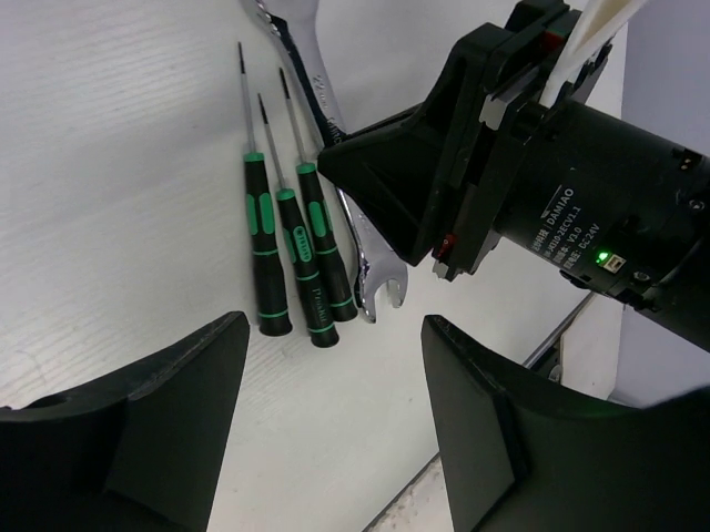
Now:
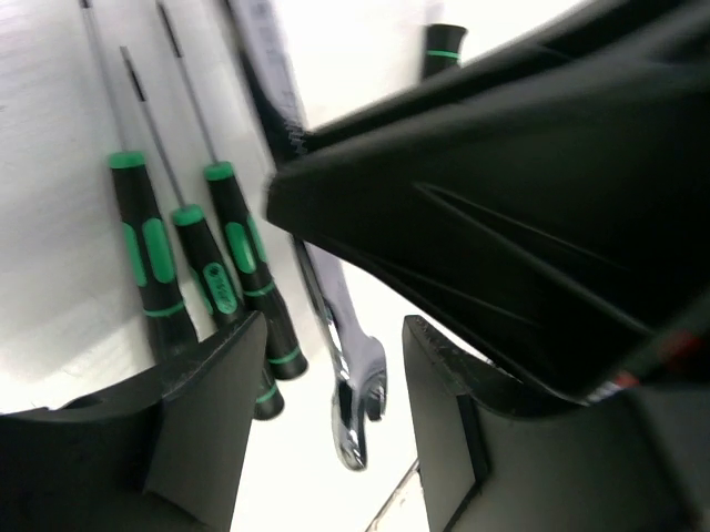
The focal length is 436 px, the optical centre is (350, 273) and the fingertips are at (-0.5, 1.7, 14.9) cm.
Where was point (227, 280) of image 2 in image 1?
[307, 239]
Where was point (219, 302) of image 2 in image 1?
[301, 253]
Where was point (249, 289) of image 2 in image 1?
[319, 249]
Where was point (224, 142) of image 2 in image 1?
[310, 151]
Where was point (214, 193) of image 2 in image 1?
[301, 181]
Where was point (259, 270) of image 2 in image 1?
[327, 236]
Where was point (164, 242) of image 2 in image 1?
[270, 208]
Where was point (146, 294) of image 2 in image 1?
[256, 240]
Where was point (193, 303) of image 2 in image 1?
[283, 252]
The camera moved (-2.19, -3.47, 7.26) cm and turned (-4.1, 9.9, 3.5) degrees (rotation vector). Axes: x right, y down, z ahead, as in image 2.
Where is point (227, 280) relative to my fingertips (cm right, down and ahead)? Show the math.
In image 1: (307, 239)
Lens distortion: small
Without the rotation = (307, 239) rotated by (4.1, -9.9, -3.5) degrees = (225, 211)
Disparity in y = 211 - 280 = -69 px
Pixels from centre = 211 - 273 = -62 px
Depth = (focal length × move down - pixels from centre × move ahead) / disparity = (436 × (-3.47) - (-62) × 7.26) / (-69) = (-1512.92 - (-450.12)) / (-69) = -1062.8 / (-69) = 15.4 cm
Right of the camera = (x - centre x) × depth / focal length = (227 - 350) × 15.4 / 436 = -4.3 cm
Down from the camera = (y - centre y) × depth / focal length = (280 - 273) × 15.4 / 436 = 0.2 cm
Offset = (right, down, depth) - fingertips = (-4.3, 0.2, 15.4) - (-0.5, 1.7, 14.9) = (-3.8, -1.5, 0.5) cm
Between the fingers? maybe
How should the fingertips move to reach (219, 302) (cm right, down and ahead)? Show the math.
In image 1: (301, 253)
Lens distortion: small
Without the rotation = (301, 253) rotated by (4.1, -9.9, -3.5) degrees = (220, 226)
Disparity in y = 226 - 302 = -76 px
Pixels from centre = 226 - 273 = -47 px
Depth = (focal length × move down - pixels from centre × move ahead) / disparity = (436 × (-3.47) - (-47) × 7.26) / (-76) = (-1512.92 - (-341.22)) / (-76) = -1171.7 / (-76) = 15.4 cm
Right of the camera = (x - centre x) × depth / focal length = (219 - 350) × 15.4 / 436 = -4.6 cm
Down from the camera = (y - centre y) × depth / focal length = (302 - 273) × 15.4 / 436 = 1.0 cm
Offset = (right, down, depth) - fingertips = (-4.6, 1.0, 15.4) - (-0.5, 1.7, 14.9) = (-4.1, -0.7, 0.5) cm
Between the fingers? maybe
